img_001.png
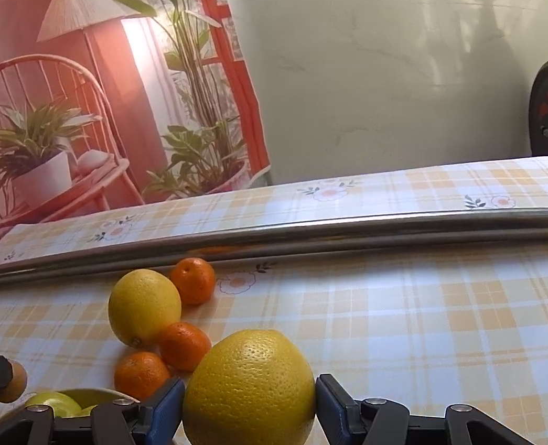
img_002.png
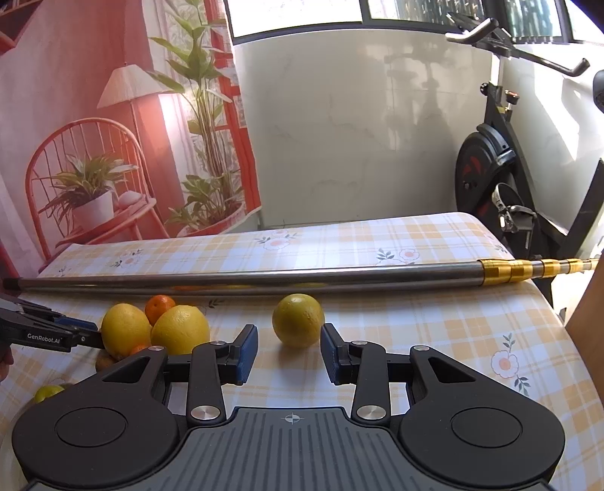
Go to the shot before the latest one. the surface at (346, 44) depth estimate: 123 cm
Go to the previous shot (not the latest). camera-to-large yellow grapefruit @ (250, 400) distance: 11 cm
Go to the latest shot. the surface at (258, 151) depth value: 127 cm
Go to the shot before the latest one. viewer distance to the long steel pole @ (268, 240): 33 cm
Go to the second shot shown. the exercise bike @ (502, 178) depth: 72 cm
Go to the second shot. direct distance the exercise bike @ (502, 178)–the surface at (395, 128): 60 cm
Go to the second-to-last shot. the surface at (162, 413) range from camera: 10 cm
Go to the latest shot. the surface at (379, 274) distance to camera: 28 cm
